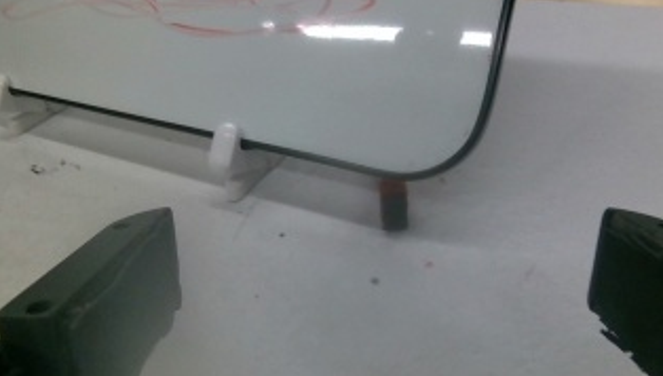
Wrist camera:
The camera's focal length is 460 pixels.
**The point at (349,123) is how far from the camera? Measure in m. Number only.**
0.183

**What distance is the point at (573,70) from the camera at? Measure in m. Number only.**
0.267

**Distance from camera to the point at (254,288): does it exceed 0.4 m?**
no

**The point at (385,205) from the point at (254,288), distance? Measure in m. Number only.**
0.063

